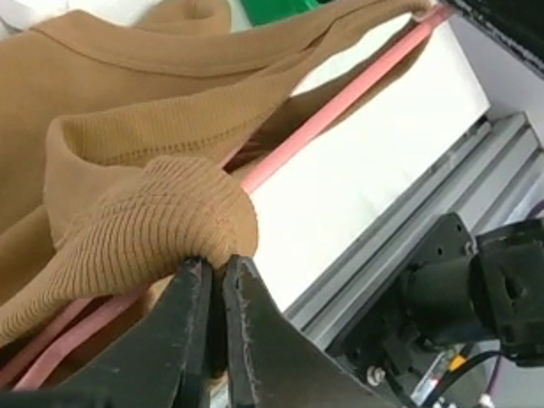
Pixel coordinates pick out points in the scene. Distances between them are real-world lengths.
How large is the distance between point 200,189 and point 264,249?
0.311 m

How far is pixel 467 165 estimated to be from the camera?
658mm

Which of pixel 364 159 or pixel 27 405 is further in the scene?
pixel 364 159

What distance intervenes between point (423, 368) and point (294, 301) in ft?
0.400

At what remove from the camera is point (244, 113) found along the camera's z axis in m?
0.236

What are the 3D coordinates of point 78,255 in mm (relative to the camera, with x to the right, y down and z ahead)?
(-43, 11, 152)

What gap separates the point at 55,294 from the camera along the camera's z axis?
0.157 meters

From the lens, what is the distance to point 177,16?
1.366 ft

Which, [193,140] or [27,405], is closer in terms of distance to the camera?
[27,405]

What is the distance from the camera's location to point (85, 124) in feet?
0.811

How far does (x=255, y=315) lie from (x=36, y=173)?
0.226 metres

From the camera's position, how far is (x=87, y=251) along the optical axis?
0.490 ft

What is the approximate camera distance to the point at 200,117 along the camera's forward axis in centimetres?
23.9

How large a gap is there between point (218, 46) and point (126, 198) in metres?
0.166

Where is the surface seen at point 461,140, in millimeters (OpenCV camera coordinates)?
(180, -61, 673)

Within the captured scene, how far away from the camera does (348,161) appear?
1.757 feet

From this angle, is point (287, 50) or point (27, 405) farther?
point (287, 50)

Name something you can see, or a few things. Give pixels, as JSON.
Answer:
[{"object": "salmon-pink hanger", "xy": [347, 94]}]
